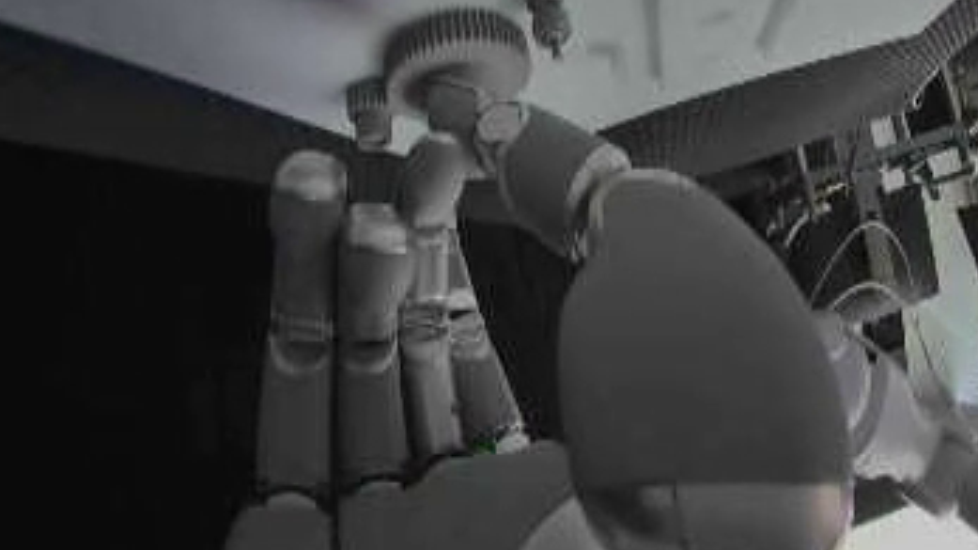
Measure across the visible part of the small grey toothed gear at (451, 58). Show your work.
Real span ~ 5.3 cm
Edge pixels: (385, 67), (528, 48)
Span in the image = sqrt((528 - 385)**2 + (67 - 48)**2) = 144 px
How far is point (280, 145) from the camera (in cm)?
18.5
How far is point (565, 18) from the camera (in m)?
0.123
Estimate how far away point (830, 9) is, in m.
0.152
